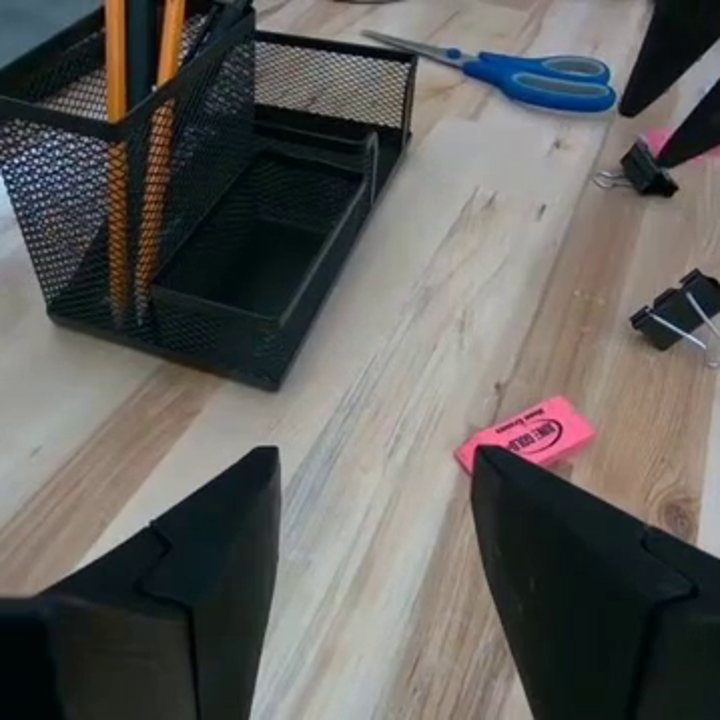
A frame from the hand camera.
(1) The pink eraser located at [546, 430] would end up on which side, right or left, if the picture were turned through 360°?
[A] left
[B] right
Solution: B
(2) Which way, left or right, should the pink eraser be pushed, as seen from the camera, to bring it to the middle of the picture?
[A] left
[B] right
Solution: A
